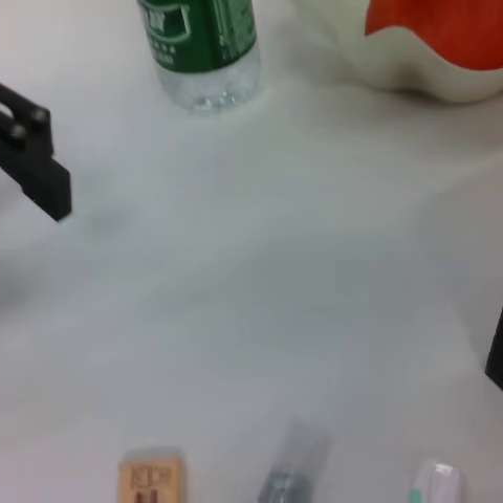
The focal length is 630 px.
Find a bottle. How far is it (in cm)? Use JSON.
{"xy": [203, 42], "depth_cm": 32.1}
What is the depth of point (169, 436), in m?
0.24
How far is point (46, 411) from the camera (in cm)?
25.2
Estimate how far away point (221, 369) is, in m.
0.25
